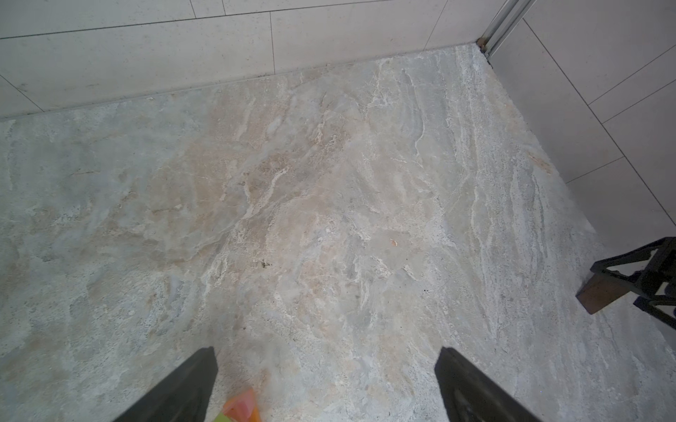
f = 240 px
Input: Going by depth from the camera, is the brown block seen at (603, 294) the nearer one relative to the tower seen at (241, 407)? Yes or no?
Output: No
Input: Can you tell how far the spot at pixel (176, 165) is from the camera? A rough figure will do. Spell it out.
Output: Three hundred nineteen millimetres
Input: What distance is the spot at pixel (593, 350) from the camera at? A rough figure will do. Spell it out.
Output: Three hundred twenty-seven millimetres
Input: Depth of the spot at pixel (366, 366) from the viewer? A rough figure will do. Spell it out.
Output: Two hundred eighty millimetres
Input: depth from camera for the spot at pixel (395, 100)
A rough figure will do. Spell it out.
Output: Four hundred eight millimetres
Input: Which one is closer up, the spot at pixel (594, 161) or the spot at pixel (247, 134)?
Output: The spot at pixel (247, 134)
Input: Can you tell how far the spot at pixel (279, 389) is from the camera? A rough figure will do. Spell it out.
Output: Two hundred sixty-one millimetres
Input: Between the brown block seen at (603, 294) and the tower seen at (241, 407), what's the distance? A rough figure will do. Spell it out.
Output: Four hundred ninety-four millimetres
